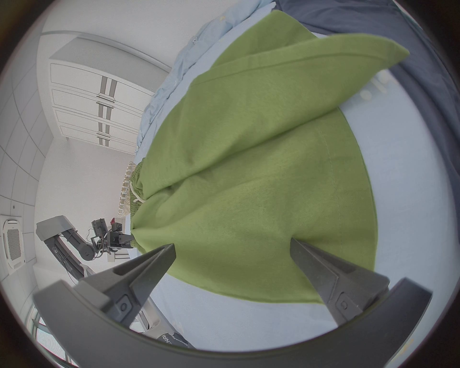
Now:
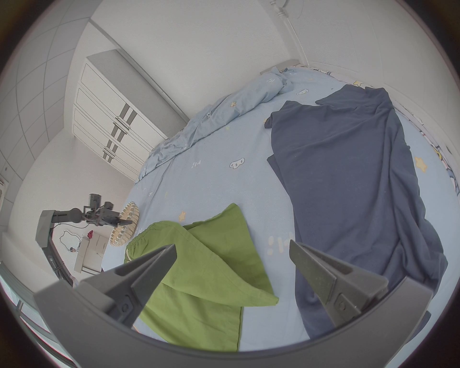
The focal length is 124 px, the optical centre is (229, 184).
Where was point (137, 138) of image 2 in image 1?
[125, 107]
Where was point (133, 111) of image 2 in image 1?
[112, 80]
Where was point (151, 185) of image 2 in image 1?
[148, 140]
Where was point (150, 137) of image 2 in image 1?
[137, 101]
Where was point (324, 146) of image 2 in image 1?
out of view
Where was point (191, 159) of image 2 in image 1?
[184, 85]
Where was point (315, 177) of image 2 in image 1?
out of view
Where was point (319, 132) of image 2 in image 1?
out of view
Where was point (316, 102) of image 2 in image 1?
out of view
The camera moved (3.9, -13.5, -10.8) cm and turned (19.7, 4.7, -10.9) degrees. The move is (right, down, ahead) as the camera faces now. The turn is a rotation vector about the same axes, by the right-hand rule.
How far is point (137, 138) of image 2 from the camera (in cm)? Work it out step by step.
Match in image 1: (125, 107)
Lens distortion: too large to triangulate
Depth by eye ≈ 132.3 cm
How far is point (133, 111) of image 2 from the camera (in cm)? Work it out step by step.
Match in image 1: (112, 80)
Lens distortion: too large to triangulate
Depth by eye ≈ 102.8 cm
